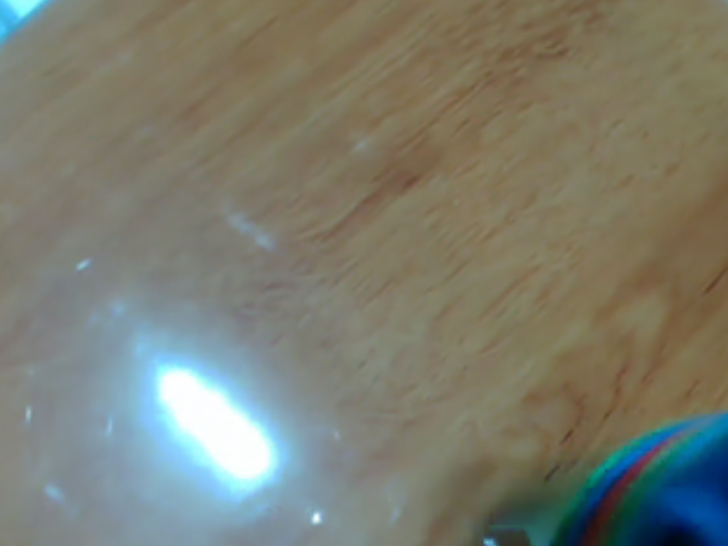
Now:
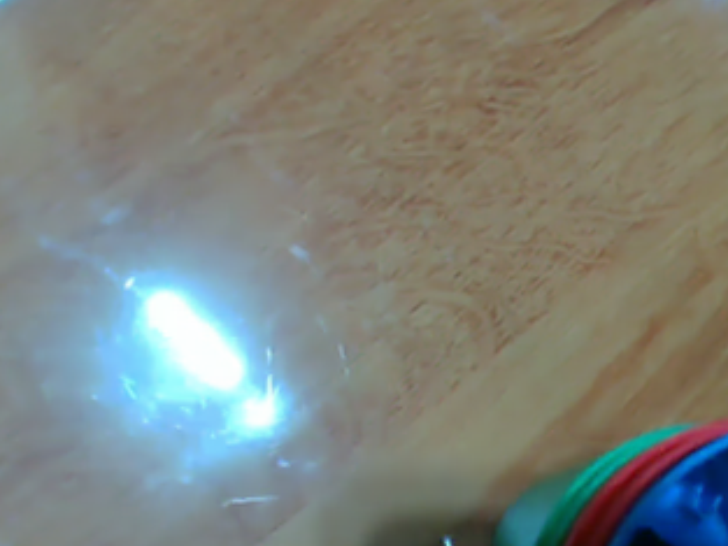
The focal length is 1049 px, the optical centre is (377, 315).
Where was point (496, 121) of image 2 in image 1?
[254, 329]
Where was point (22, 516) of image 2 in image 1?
out of view
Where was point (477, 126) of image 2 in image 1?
[235, 336]
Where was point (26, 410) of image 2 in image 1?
out of view
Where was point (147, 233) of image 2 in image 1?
out of view
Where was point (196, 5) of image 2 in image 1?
out of view
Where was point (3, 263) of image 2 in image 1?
out of view
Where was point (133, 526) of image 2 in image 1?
out of view
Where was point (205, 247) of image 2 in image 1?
out of view
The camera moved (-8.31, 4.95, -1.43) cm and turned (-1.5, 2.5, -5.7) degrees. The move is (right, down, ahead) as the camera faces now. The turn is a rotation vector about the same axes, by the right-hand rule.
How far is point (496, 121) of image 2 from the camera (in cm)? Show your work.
In image 1: (254, 329)
Lens distortion: small
Corrected for the turn = (254, 329) rotated by (1.5, -2.5, 5.7) degrees = (208, 287)
Disparity in x = 208 - 496 = -288 px
Pixels from centre = 208 - 377 = -169 px
Depth = (focal length * move right - pixels from centre * move ahead) / disparity = (1049 * (-8.31) - (-169) * (-1.43)) / (-288) = (-8717.19 - 241.67) / (-288) = -8958.86 / (-288) = 31.1 cm
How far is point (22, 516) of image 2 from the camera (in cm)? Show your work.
In image 1: out of view, so can't triangulate
Depth ~ 28.4 cm
